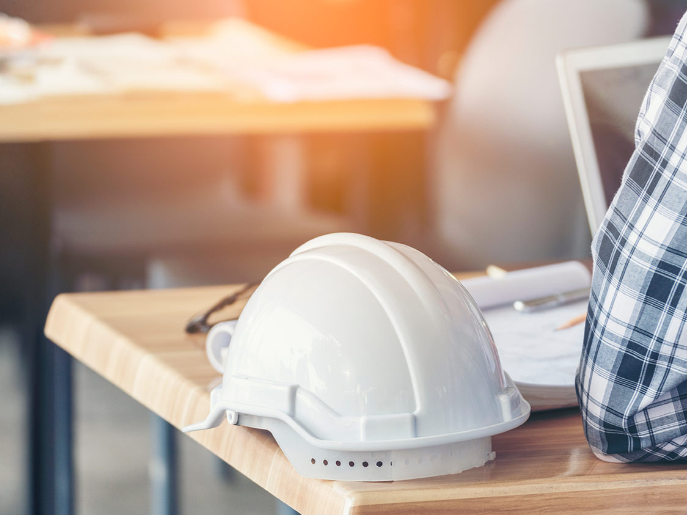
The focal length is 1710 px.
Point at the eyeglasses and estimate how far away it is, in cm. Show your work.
Location: (224, 302)
Opposite edges: (186, 332), (255, 283)
Span in the image = √((255 - 186)² + (332 - 283)²) = 85 px
Real span ≈ 8.1 cm
Depth = focal length · real span / span in the image = 1710 · 8.1 / 85 = 163.0 cm
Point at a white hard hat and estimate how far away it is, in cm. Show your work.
Location: (365, 365)
Opposite edges: (217, 327), (527, 407)
Span in the image = √((527 - 217)² + (407 - 327)²) = 320 px
Real span ≈ 24.2 cm
Depth = focal length · real span / span in the image = 1710 · 24.2 / 320 = 129.3 cm
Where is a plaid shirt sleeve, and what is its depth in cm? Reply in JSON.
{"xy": [672, 276], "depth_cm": 129.8}
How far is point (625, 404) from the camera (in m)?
1.338
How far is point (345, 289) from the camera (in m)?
1.294
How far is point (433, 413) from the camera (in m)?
1.275
